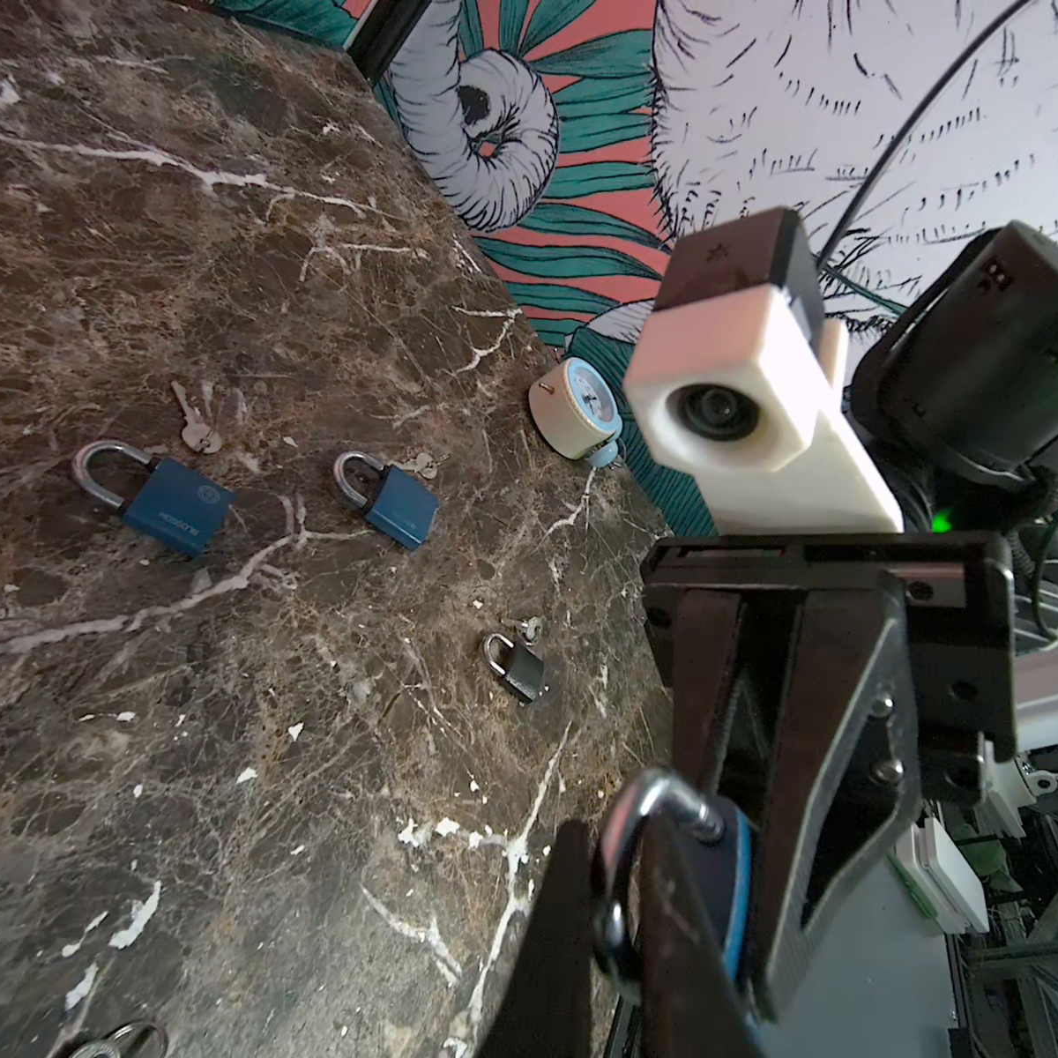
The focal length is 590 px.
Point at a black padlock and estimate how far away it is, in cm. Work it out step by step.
Location: (515, 663)
Edge pixels: (486, 636), (543, 693)
Apparent size = √((543 − 486)² + (693 − 636)²) = 81 px
Actual size ≈ 5.5 cm
Distance = focal length × actual size / apparent size = 590 × 5.5 / 81 = 40.1 cm
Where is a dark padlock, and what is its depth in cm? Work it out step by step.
Location: (180, 504)
Edge pixels: (129, 525), (164, 457)
Apparent size = √((164 − 129)² + (525 − 457)²) = 76 px
Actual size ≈ 3.5 cm
Distance = focal length × actual size / apparent size = 590 × 3.5 / 76 = 27.2 cm
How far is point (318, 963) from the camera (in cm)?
26.5
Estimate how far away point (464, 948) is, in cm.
31.5
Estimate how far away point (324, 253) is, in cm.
46.4
